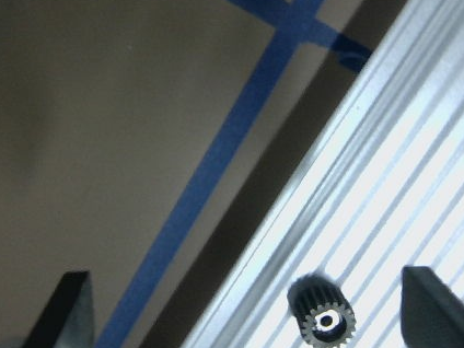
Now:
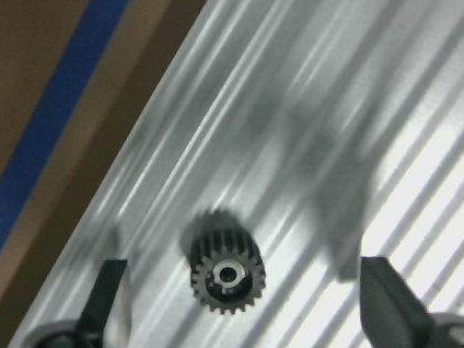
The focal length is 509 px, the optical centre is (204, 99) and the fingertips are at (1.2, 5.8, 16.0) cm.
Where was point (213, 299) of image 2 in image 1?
[317, 340]
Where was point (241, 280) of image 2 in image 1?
[336, 325]
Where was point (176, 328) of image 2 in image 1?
out of view
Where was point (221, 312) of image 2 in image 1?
out of view
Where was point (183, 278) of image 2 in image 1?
[288, 322]
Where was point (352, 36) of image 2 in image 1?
[421, 147]
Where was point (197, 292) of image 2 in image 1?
[305, 335]
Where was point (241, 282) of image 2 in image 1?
[337, 326]
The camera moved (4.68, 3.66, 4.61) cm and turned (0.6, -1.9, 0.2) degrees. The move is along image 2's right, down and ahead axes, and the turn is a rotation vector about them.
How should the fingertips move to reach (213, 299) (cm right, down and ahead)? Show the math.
In image 1: (317, 340)
Lens distortion: small
With the camera's turn undone = (317, 340) rotated by (-0.6, 1.9, -0.2) degrees = (336, 348)
Parallax in x = 336 - 213 = 123 px
Pixels from centre = 336 - 204 = 132 px
Depth = (focal length · move right - pixels from centre · move ahead) / parallax = (509 · 4.68 - 132 · 4.61) / 123 = (2382.12 - 608.52) / 123 = 1773.6 / 123 = 14.4 cm
Right of the camera = (x - centre x) · depth / focal length = (213 - 204) · 14.4 / 509 = 0.3 cm
Down from the camera = (y - centre y) · depth / focal length = (299 - 99) · 14.4 / 509 = 5.7 cm
Offset = (right, down, depth) - fingertips = (0.3, 5.7, 14.4) - (1.2, 5.8, 16.0) = (-0.9, -0.1, -1.6) cm
Is that point where the fingertips would close? yes
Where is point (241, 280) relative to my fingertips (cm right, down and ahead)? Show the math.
In image 1: (336, 325)
Lens distortion: small
With the camera's turn undone = (336, 325) rotated by (-0.6, 1.9, -0.2) degrees = (356, 333)
Parallax in x = 356 - 241 = 115 px
Pixels from centre = 356 - 204 = 152 px
Depth = (focal length · move right - pixels from centre · move ahead) / parallax = (509 · 4.68 - 152 · 4.61) / 115 = (2382.12 - 700.72) / 115 = 1681.4 / 115 = 14.6 cm
Right of the camera = (x - centre x) · depth / focal length = (241 - 204) · 14.6 / 509 = 1.1 cm
Down from the camera = (y - centre y) · depth / focal length = (280 - 99) · 14.6 / 509 = 5.2 cm
Offset = (right, down, depth) - fingertips = (1.1, 5.2, 14.6) - (1.2, 5.8, 16.0) = (-0.1, -0.6, -1.4) cm
Is that point where the fingertips would close? yes
